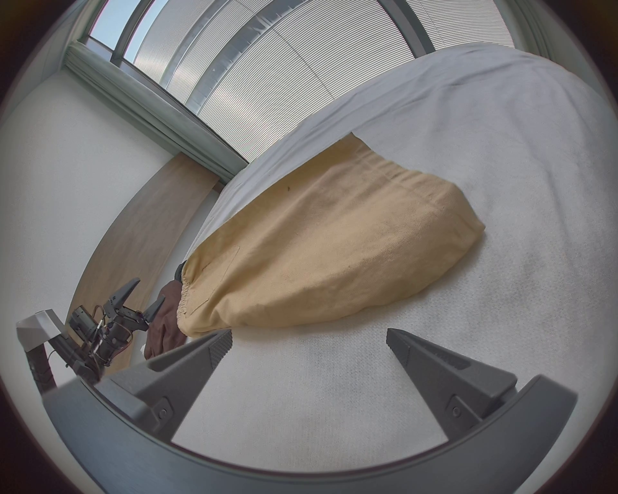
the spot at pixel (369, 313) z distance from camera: 4.4 in
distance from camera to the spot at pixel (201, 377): 2.1 in
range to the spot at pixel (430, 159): 5.5 in
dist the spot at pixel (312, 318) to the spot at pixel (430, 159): 7.8 in
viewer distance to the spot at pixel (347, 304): 4.3 in
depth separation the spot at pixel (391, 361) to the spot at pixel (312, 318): 1.6 in
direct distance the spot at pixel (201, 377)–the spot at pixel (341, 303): 3.7 in
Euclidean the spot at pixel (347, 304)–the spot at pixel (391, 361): 1.9 in
